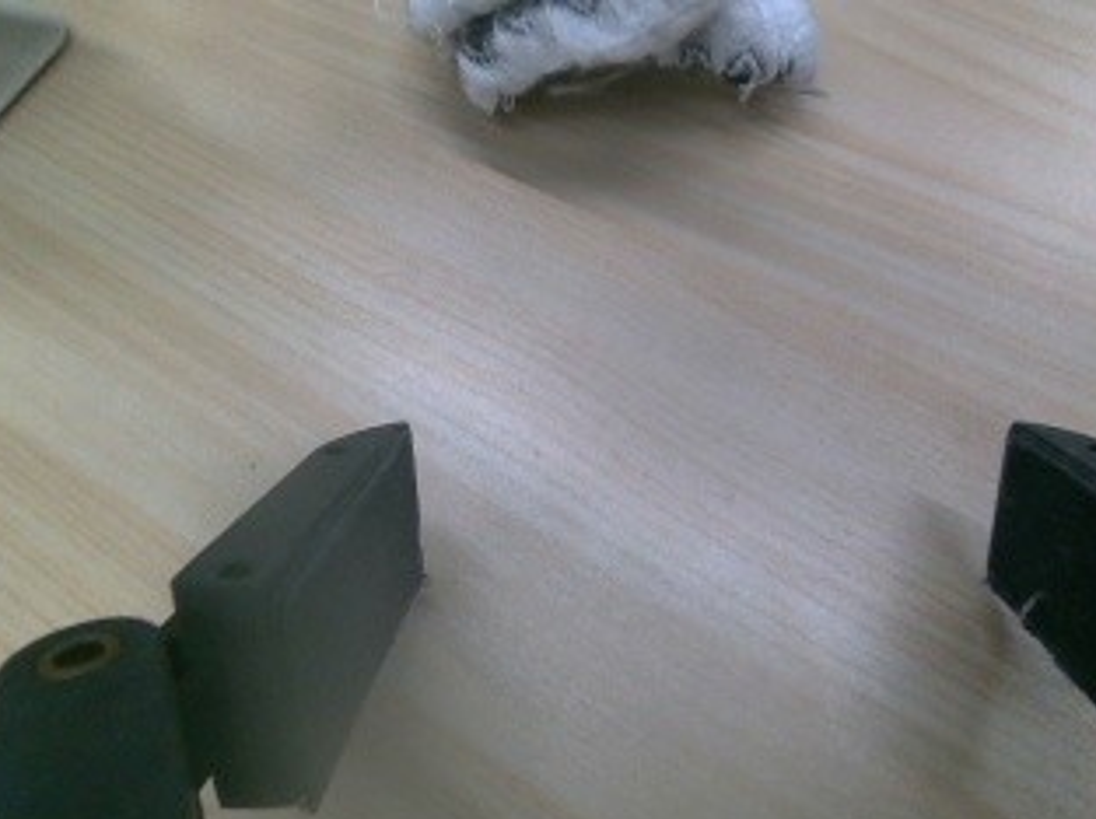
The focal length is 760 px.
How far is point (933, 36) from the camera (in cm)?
15.4
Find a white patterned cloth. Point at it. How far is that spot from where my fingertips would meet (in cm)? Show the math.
Where the fingertips would meet: at (696, 463), depth ≈ 11.2 cm
White patterned cloth: at (526, 43), depth ≈ 13.2 cm
Forward = object depth - fingertip depth = 13.2 - 11.2 = 2.0 cm
Right of the fingertips ≈ -2.8 cm
Down from the fingertips ≈ -7.2 cm
Distance = sqrt(forward^2 + right^2 + down^2) = sqrt(2.0^2 + (-2.8)^2 + (-7.2)^2) = 8.0 cm
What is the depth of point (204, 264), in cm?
12.8
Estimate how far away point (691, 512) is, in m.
0.11
